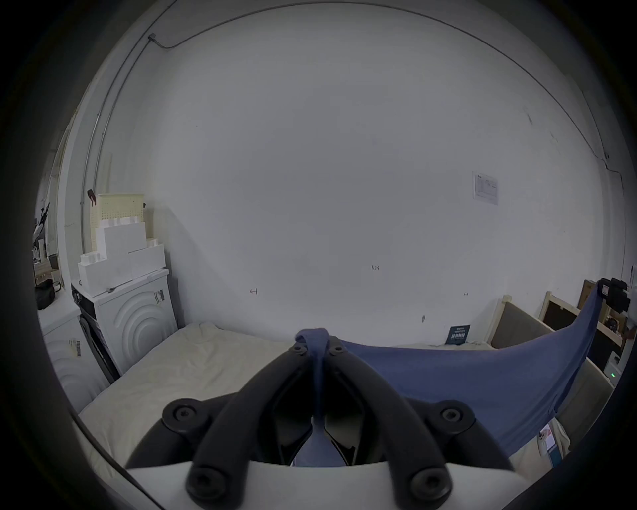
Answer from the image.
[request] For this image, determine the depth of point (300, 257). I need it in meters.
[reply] 0.951 m
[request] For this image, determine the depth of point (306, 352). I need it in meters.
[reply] 0.089 m
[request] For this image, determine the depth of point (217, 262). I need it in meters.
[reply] 1.009 m
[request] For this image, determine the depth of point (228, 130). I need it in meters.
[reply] 0.858 m
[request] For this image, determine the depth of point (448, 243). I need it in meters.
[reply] 0.854 m
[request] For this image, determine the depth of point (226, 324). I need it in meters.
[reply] 1.083 m
